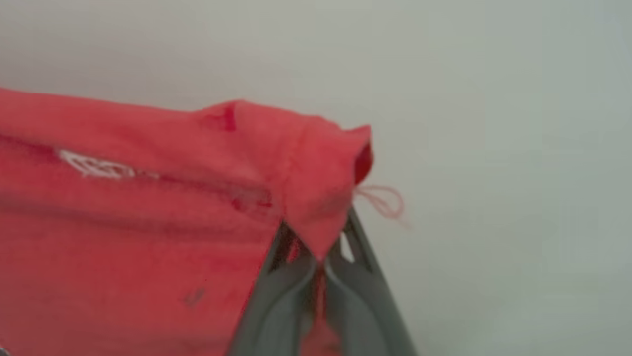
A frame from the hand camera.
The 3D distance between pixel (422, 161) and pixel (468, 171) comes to 2.7 centimeters.
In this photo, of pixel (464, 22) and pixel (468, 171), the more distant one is pixel (468, 171).
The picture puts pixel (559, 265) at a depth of 28.4 centimeters.
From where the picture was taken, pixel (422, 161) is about 25.3 centimeters away.
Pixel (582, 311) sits 30.6 centimeters from the camera.
